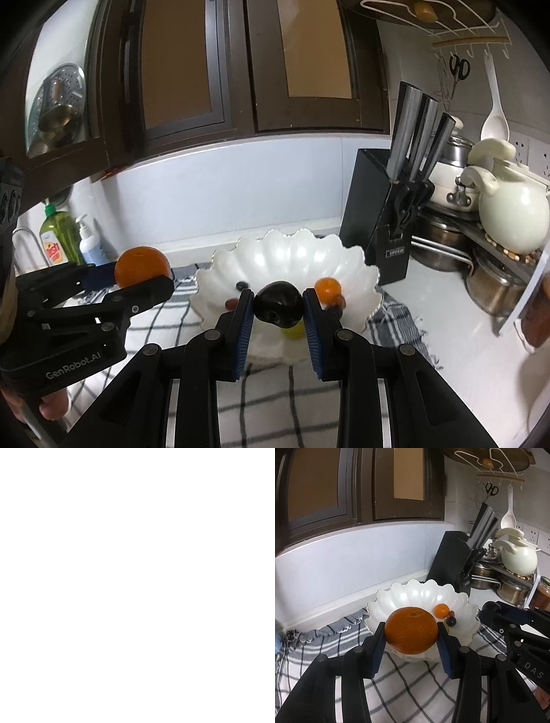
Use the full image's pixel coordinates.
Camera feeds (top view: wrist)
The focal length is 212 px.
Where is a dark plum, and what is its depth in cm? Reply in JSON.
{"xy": [279, 304], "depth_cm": 11.0}
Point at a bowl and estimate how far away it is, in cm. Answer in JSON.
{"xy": [295, 253], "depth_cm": 41.6}
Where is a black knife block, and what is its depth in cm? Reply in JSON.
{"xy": [385, 221], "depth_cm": 30.1}
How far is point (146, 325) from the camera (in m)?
0.306
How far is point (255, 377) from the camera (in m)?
0.228
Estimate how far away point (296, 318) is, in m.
0.111
